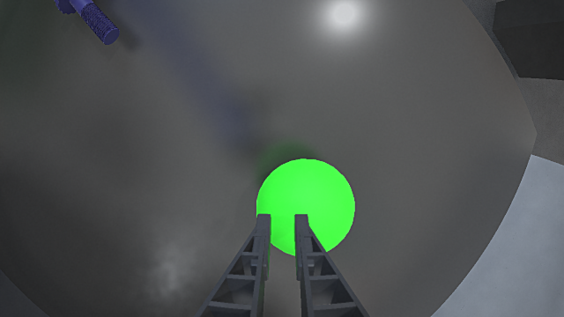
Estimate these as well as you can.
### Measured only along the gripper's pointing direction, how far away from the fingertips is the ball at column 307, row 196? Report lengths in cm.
1.6cm

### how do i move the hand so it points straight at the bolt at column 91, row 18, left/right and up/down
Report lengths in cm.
14.7cm left and 12.8cm up

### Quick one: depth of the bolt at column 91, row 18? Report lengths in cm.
10.3cm

